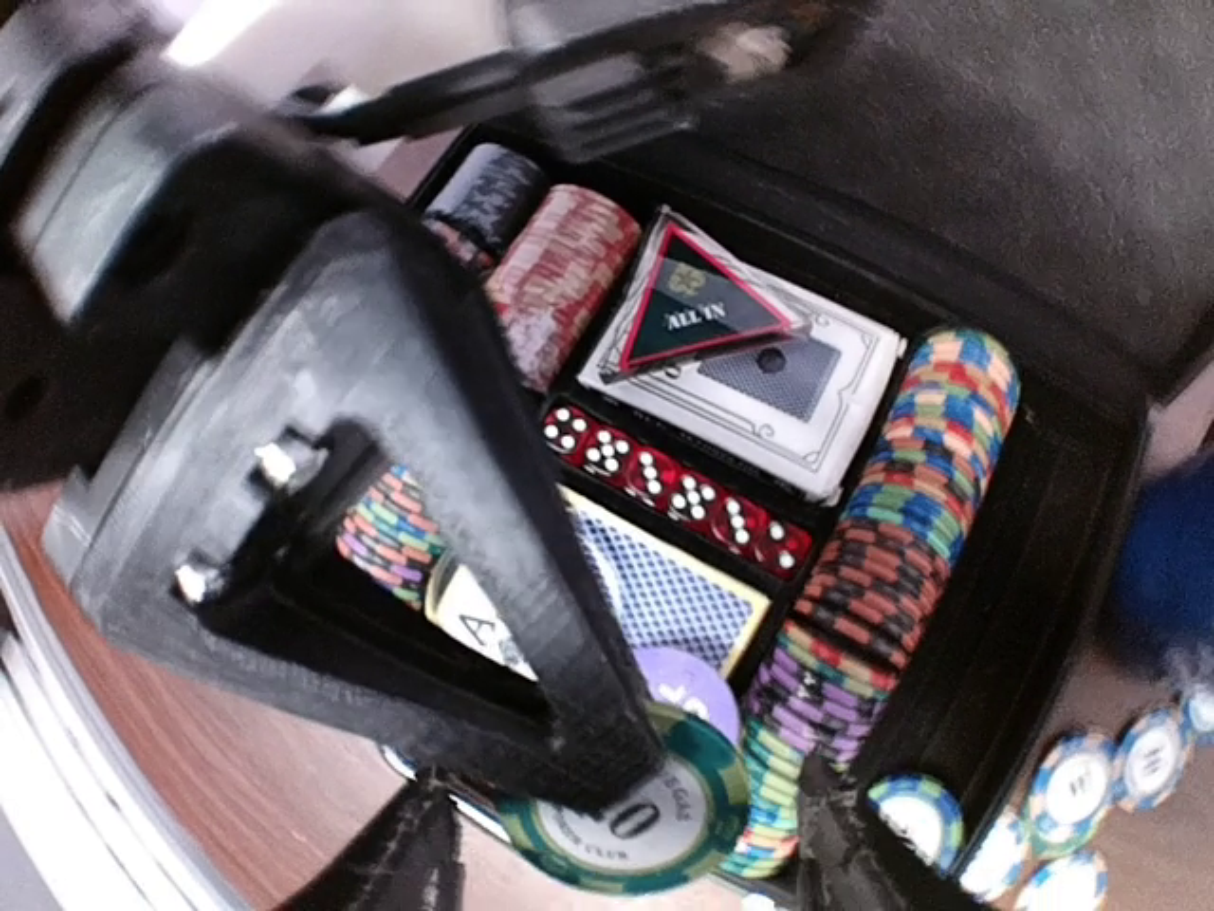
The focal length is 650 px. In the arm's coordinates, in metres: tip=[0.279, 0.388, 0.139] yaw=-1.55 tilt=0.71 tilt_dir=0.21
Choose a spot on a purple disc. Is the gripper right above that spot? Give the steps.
Purple disc: at (685, 682)
Where the gripper would land: (627, 796)
Gap right in the picture ~ 0.003 m
Gap up in the picture ~ 0.012 m
Picture right, in the arm's axes = (cos(yaw), sin(yaw)) = (cos(-1.55), sin(-1.55)) = (0.021, -1.000)
Picture up, in the arm's axes = (-sin(yaw), cos(yaw)) = (1.000, 0.021)
Move = gap right * picture right + gap up * picture up = 0.003 * (0.021, -1.000) + 0.012 * (1.000, 0.021) = (0.012, -0.003) m
New position = tip + move = (0.279, 0.388) + (0.012, -0.003) = (0.291, 0.385) m
Distance to move = sqrt(0.012**2 + (-0.003)**2) = 0.012 m
Lined up (within 0.02 m)? 0.012 < 0.02, so yes
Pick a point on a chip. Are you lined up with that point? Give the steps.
Chip: at (676, 826)
Where the gripper would land: (627, 796)
Gap right in the picture ~ 0.008 m
Gap up in the picture ~ -0.004 m
Picture right, in the arm's axes = (cos(yaw), sin(yaw)) = (cos(-1.55), sin(-1.55)) = (0.021, -1.000)
Picture up, in the arm's axes = (-sin(yaw), cos(yaw)) = (1.000, 0.021)
Move = gap right * picture right + gap up * picture up = 0.008 * (0.021, -1.000) + (-0.004) * (1.000, 0.021) = (-0.004, -0.008) m
New position = tip + move = (0.279, 0.388) + (-0.004, -0.008) = (0.275, 0.380) m
Distance to move = sqrt((-0.004)**2 + (-0.008)**2) = 0.009 m
Lined up (within 0.02 m)? 0.009 < 0.02, so yes
